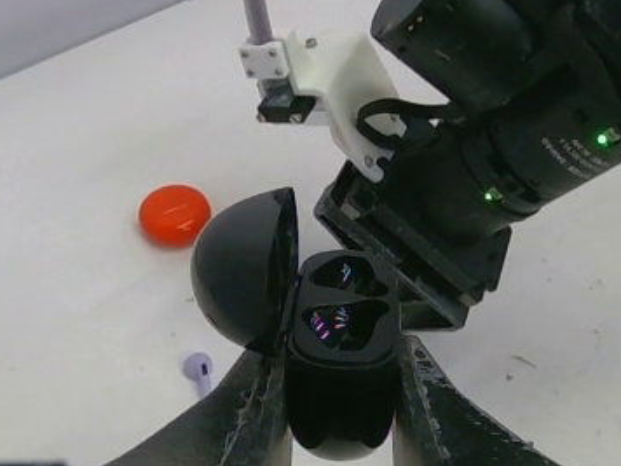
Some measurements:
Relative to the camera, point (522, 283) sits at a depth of 46 cm.
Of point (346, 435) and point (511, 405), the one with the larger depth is point (511, 405).
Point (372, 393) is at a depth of 12 cm.
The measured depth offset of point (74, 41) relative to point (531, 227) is 15 cm.
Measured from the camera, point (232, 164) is 53 cm away.
